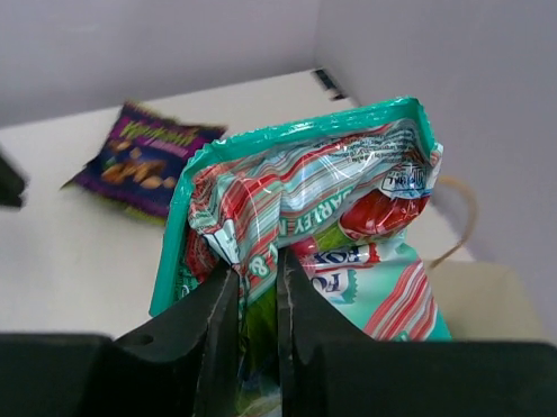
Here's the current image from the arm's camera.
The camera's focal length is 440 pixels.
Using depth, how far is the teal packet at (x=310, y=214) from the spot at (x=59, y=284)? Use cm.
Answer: 59.1
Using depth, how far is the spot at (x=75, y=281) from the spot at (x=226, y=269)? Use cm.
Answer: 58.2
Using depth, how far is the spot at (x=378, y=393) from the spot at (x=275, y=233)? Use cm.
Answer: 9.3
